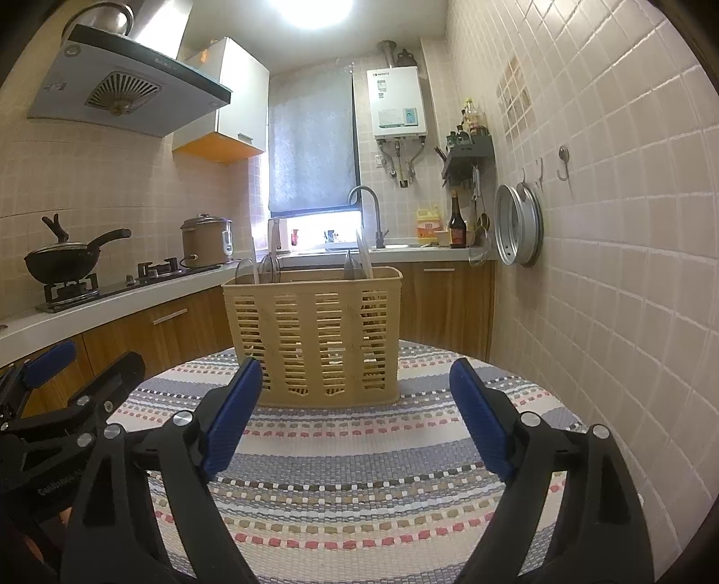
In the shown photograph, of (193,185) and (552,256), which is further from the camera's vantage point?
(193,185)

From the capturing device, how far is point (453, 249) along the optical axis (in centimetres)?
120.1

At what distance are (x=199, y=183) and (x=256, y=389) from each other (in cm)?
176.9

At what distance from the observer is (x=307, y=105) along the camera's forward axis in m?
1.684

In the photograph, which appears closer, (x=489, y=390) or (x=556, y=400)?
(x=489, y=390)

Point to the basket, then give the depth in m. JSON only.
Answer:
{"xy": [314, 333], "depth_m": 0.271}

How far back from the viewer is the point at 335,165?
5.745 feet

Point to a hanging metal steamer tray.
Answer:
(519, 227)

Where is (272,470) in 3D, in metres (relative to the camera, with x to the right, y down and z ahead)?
(-0.076, 0.155, 0.198)

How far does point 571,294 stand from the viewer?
0.489m

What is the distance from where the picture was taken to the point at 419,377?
34.7cm

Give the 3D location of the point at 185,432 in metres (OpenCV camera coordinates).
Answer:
(-0.050, 0.041, 0.061)

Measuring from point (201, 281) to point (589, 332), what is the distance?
3.454ft

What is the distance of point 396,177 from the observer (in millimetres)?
1686

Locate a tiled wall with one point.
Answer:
[629, 269]

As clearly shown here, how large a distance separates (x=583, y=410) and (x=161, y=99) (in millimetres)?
1691

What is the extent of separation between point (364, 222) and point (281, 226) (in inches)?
21.32

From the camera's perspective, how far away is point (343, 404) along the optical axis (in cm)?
29.2

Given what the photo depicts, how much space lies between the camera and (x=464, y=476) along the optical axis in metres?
0.181

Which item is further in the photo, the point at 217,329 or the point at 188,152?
the point at 188,152
